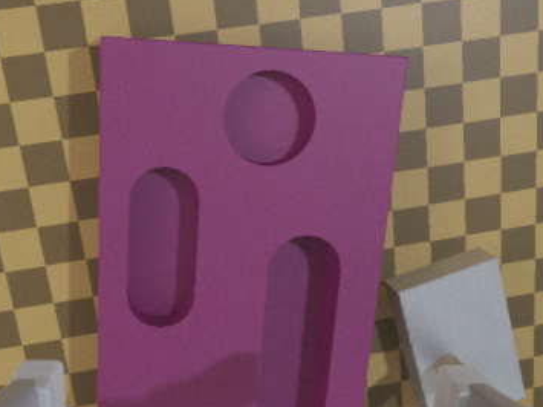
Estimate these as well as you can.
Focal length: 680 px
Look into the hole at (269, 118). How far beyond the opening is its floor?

Around 0.008 m.

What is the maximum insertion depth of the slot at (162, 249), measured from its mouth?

Around 0.011 m.

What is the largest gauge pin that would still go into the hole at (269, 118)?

Around 0.031 m.

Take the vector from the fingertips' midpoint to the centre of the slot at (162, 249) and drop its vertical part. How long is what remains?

Around 0.026 m.

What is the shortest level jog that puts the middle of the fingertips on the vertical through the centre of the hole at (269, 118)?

Around 0.065 m.

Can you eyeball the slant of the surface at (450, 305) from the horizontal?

Around 0 degrees.

